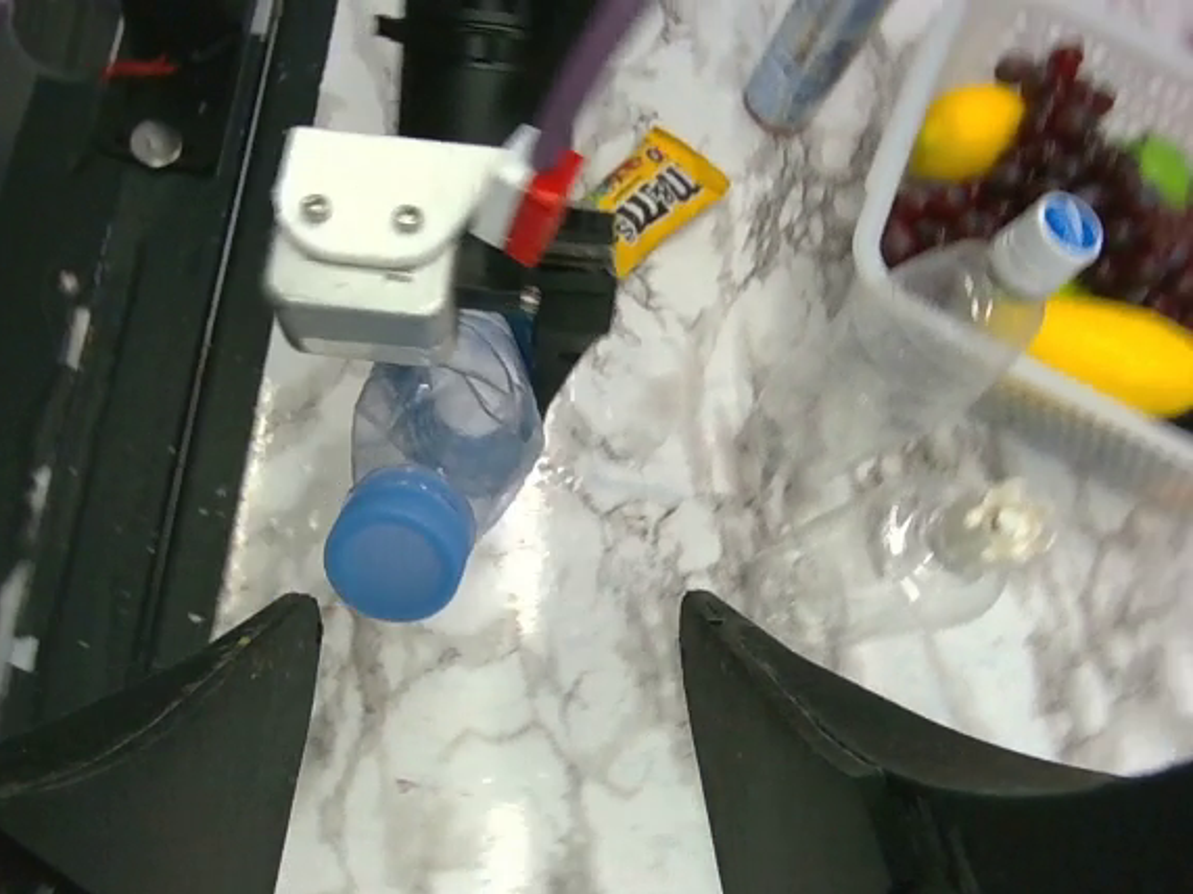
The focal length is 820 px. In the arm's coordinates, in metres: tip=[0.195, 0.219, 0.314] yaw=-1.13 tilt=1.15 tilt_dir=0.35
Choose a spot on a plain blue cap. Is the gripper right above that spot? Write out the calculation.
Plain blue cap: pixel (402, 537)
Going straight down, the gripper lands at: (408, 692)
Gap right in the image ≈ -0.017 m
Gap up in the image ≈ 0.021 m
Image right, in the arm's axes = (cos(yaw), sin(yaw)) = (cos(-1.13), sin(-1.13)) = (0.427, -0.904)
Image up, in the arm's axes = (-sin(yaw), cos(yaw)) = (0.904, 0.427)
Move = gap right × image right + gap up × image up = -0.017 × (0.427, -0.904) + 0.021 × (0.904, 0.427) = (0.012, 0.024) m
New position = tip + move = (0.195, 0.219) + (0.012, 0.024) = (0.207, 0.243) m
Length of the move = √(0.012² + 0.024²) = 0.027 m
Lined up (within 0.02 m)? 0.027 ≥ 0.02, so no
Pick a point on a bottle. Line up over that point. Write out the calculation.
Bottle: pixel (448, 433)
Going straight down, the gripper lands at: (408, 692)
Gap right in the image ≈ -0.003 m
Gap up in the image ≈ 0.059 m
Image right, in the arm's axes = (cos(yaw), sin(yaw)) = (cos(-1.13), sin(-1.13)) = (0.427, -0.904)
Image up, in the arm's axes = (-sin(yaw), cos(yaw)) = (0.904, 0.427)
Move = gap right × image right + gap up × image up = -0.003 × (0.427, -0.904) + 0.059 × (0.904, 0.427) = (0.052, 0.028) m
New position = tip + move = (0.195, 0.219) + (0.052, 0.028) = (0.247, 0.247) m
Length of the move = √(0.052² + 0.028²) = 0.059 m
Lined up before moving (within 0.02 m)? 0.059 ≥ 0.02, so no
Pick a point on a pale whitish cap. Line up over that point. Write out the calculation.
Pale whitish cap: pixel (1051, 241)
Going straight down, the gripper lands at: (408, 692)
Gap right in the image ≈ 0.228 m
Gap up in the image ≈ 0.157 m
Image right, in the arm's axes = (cos(yaw), sin(yaw)) = (cos(-1.13), sin(-1.13)) = (0.427, -0.904)
Image up, in the arm's axes = (-sin(yaw), cos(yaw)) = (0.904, 0.427)
Move = gap right × image right + gap up × image up = 0.228 × (0.427, -0.904) + 0.157 × (0.904, 0.427) = (0.239, -0.139) m
New position = tip + move = (0.195, 0.219) + (0.239, -0.139) = (0.434, 0.080) m
Length of the move = √(0.239² + (-0.139)²) = 0.276 m
Lined up before moving (within 0.02 m)? 0.276 ≥ 0.02, so no
